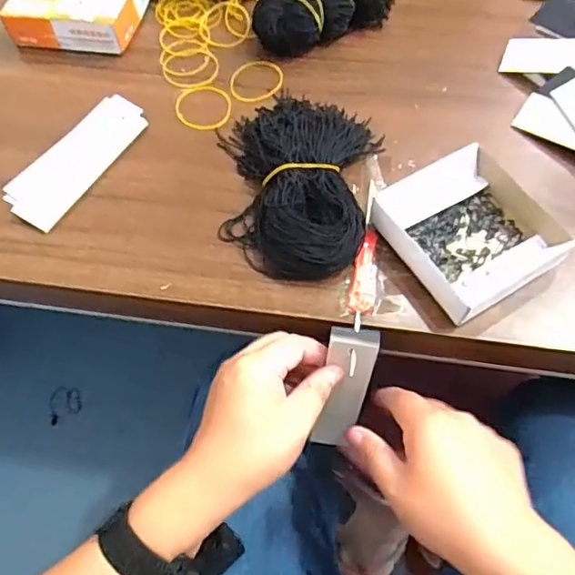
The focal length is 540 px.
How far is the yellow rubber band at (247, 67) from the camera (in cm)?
47.6
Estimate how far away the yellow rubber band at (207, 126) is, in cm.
46.4
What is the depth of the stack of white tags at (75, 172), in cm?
44.1
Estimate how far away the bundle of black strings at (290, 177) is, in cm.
41.0
